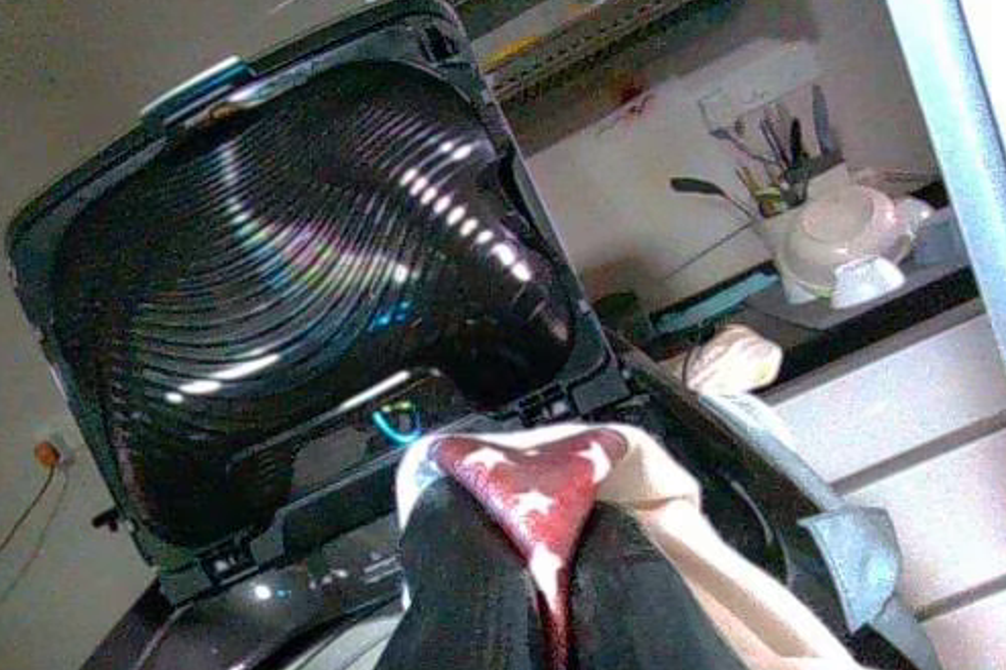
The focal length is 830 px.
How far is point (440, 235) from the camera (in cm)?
67.5
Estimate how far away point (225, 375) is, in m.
0.718
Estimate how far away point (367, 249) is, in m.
0.681
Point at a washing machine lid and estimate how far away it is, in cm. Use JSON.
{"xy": [310, 271], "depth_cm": 68.9}
